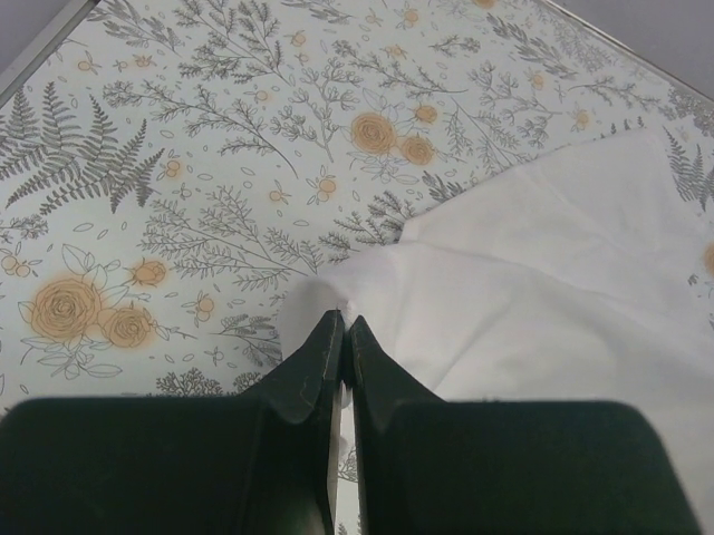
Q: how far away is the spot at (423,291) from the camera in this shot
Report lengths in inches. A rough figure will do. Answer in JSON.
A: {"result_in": 13}
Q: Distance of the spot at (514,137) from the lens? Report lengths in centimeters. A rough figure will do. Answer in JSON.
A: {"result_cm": 40}
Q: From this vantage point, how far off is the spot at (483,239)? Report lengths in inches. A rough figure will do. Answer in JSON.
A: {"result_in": 14}
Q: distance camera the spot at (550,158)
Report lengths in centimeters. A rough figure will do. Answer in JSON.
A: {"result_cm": 40}
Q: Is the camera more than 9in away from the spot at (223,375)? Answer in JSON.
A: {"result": true}
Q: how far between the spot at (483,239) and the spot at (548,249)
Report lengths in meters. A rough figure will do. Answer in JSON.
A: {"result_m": 0.06}
